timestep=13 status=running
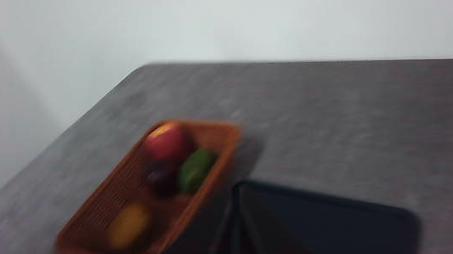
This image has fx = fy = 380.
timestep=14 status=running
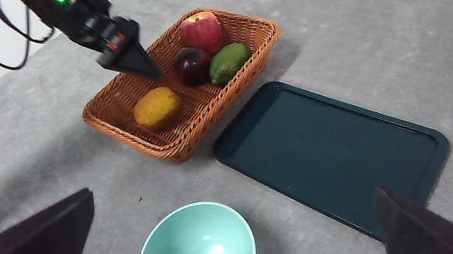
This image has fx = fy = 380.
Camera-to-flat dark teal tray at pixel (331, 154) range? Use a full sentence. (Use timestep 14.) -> The flat dark teal tray at pixel (331, 154) sits about 488 mm away.
